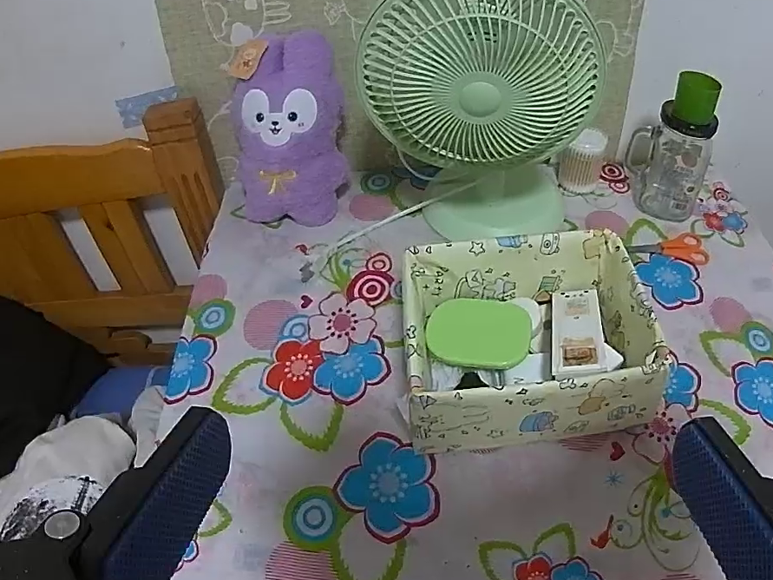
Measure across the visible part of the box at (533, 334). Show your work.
True size ~ 17.7 cm
Edges: (524, 235), (544, 438)
Size in pixels = sqrt((544 - 524)**2 + (438 - 235)**2) = 204 px
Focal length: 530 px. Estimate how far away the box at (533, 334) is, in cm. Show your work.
Depth = focal length * true size / size in pixels = 530 * 17.7 / 204 = 46.0 cm
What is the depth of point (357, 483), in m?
0.405
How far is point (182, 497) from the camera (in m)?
0.084
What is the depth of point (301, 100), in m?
0.561
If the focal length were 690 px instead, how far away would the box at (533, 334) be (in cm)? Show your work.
Depth = focal length * true size / size in pixels = 690 * 17.7 / 204 = 59.9 cm
